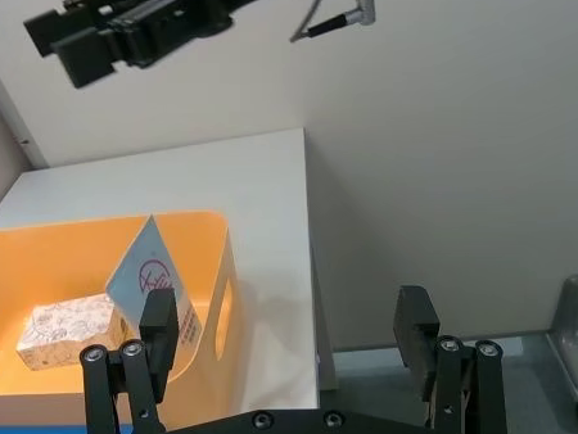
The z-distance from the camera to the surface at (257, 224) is 713 millimeters.
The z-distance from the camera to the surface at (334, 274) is 1126 millimeters.
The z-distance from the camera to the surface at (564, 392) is 1307 millimeters.
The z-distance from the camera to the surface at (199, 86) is 838 millimeters.
